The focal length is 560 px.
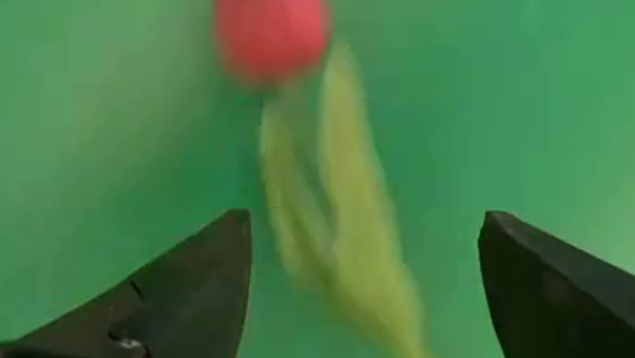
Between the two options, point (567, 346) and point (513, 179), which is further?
point (513, 179)

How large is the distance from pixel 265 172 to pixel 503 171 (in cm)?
8.4

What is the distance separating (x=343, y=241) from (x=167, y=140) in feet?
0.22

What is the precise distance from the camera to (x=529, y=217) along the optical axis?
203mm

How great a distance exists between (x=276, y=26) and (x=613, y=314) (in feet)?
0.37

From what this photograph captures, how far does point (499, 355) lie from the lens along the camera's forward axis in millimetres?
83

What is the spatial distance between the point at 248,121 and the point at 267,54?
0.03 m

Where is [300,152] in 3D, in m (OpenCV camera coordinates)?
(-0.006, -0.009, 0.181)

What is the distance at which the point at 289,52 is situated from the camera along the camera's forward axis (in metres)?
0.16

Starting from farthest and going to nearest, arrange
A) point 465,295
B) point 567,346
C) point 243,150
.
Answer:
point 243,150 > point 465,295 > point 567,346

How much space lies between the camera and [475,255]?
9.0 cm

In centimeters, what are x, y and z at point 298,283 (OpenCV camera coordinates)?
(-0.7, 3.5, 19.1)

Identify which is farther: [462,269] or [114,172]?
[114,172]

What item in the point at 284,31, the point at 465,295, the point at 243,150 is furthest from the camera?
the point at 243,150

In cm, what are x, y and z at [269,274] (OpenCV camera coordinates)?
(-1.6, 3.2, 18.9)

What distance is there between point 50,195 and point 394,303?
0.388 feet

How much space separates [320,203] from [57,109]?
8.8 cm

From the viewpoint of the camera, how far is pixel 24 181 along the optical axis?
0.562 ft

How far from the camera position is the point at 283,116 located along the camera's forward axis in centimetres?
18.0

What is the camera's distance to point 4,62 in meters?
0.17

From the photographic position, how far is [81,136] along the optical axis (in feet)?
0.56

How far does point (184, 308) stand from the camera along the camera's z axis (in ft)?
0.22

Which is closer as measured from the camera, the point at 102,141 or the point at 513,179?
the point at 102,141
